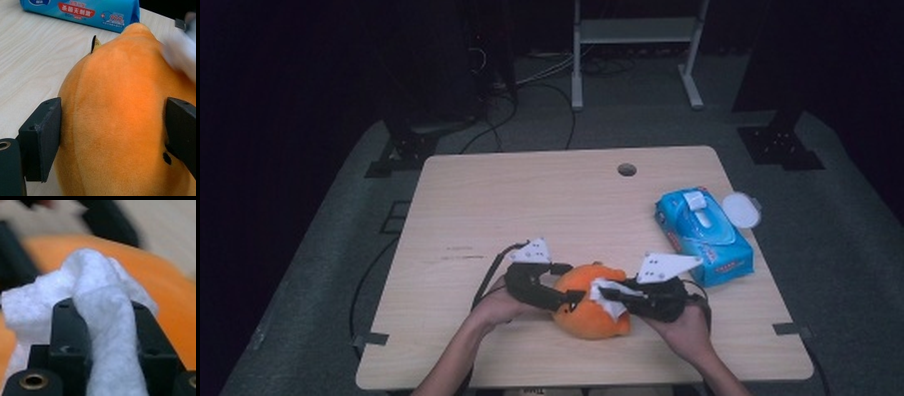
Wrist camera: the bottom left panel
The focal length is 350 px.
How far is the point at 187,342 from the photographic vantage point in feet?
0.390

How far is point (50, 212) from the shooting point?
33.9 cm

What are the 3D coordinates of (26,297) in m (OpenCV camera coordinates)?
(-0.023, 0.000, 0.111)

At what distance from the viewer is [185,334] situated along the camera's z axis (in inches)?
4.69

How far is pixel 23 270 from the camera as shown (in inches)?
4.80

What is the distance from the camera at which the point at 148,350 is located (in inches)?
3.12

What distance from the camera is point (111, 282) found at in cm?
10.7

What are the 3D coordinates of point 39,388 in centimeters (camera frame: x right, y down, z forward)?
(-1.1, 1.7, 6.5)

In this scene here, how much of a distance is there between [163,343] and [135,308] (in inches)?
0.80

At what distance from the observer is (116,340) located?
0.271 ft

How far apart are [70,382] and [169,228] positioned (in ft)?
0.896

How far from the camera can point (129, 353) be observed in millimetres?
78

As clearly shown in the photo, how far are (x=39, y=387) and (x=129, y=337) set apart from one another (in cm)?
2.7

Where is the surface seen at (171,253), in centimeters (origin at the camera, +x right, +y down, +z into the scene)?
(6.0, -3.7, 29.9)

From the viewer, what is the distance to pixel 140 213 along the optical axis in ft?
1.115

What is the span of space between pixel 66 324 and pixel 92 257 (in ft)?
0.134
